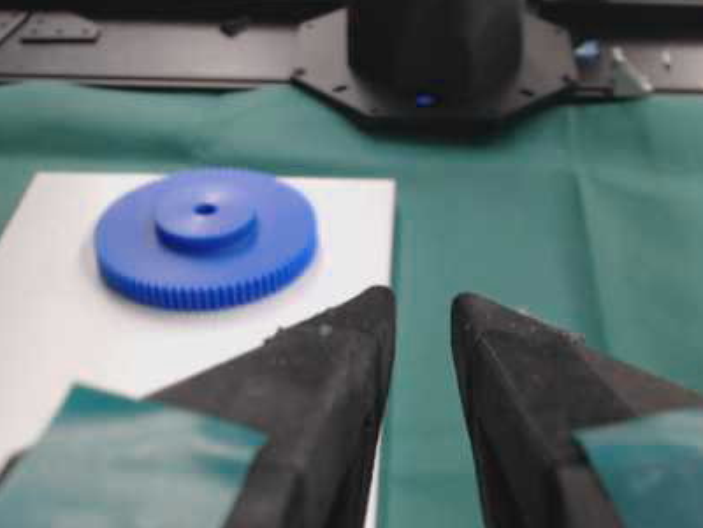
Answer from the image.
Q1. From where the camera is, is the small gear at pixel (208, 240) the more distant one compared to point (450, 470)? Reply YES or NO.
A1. YES.

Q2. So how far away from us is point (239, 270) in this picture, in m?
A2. I'd say 0.551 m.

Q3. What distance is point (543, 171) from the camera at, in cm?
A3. Its depth is about 65.8 cm.

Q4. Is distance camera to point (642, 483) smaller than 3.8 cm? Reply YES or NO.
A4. NO.

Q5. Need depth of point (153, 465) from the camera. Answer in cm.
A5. Close to 8.1 cm.

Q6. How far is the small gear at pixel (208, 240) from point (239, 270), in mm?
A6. About 23 mm apart.

